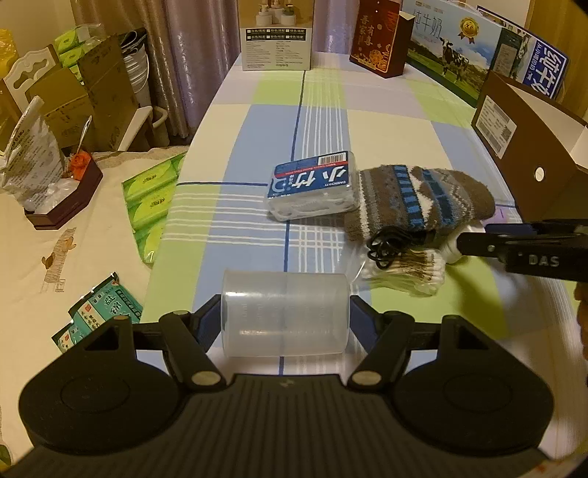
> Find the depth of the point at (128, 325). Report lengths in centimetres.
Around 7.9 centimetres.
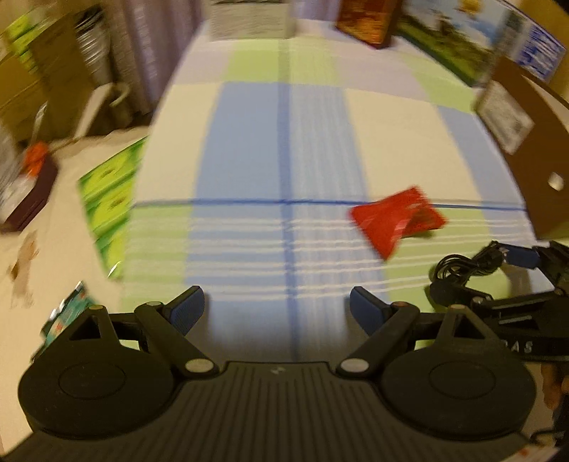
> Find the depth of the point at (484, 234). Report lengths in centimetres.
Around 21.0 centimetres.
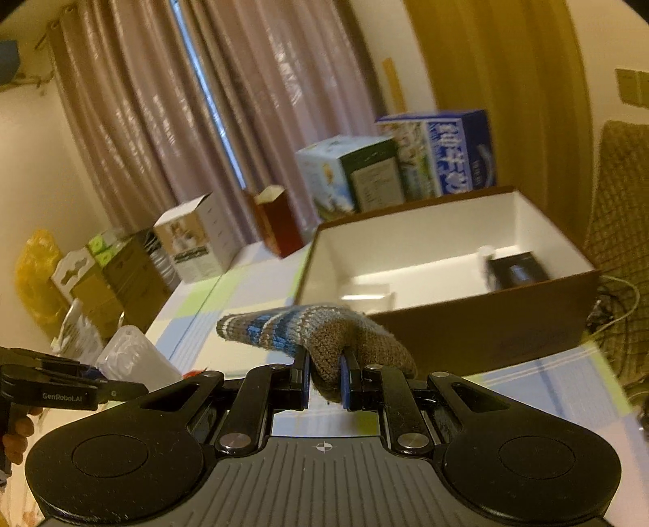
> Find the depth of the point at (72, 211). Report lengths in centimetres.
Around 144.5 centimetres.
